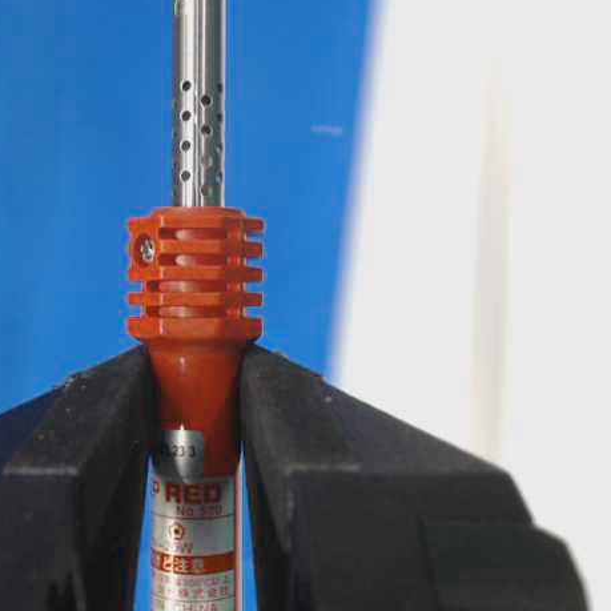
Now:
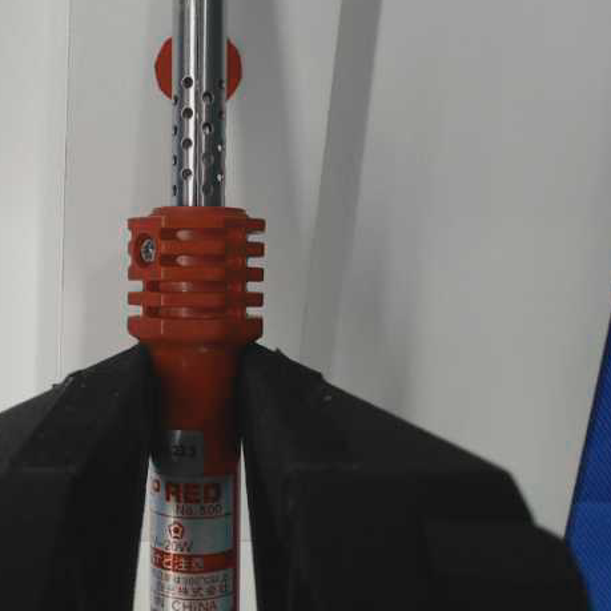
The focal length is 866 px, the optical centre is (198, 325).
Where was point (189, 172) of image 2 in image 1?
moved
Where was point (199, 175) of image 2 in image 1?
moved
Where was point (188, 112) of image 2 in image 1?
moved
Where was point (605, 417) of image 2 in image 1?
out of view
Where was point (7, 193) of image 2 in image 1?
[546, 317]
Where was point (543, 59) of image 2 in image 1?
out of view
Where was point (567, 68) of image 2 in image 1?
out of view
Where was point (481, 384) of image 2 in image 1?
out of view
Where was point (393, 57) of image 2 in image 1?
out of view
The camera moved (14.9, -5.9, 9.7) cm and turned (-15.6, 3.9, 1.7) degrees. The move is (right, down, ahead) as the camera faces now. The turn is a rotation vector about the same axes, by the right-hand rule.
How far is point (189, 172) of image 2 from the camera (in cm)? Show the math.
Match in image 1: it moved, so can't triangulate
Depth by eye ≈ 15.3 cm
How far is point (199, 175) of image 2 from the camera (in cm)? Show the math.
Match in image 1: it moved, so can't triangulate
Depth by eye ≈ 15.3 cm
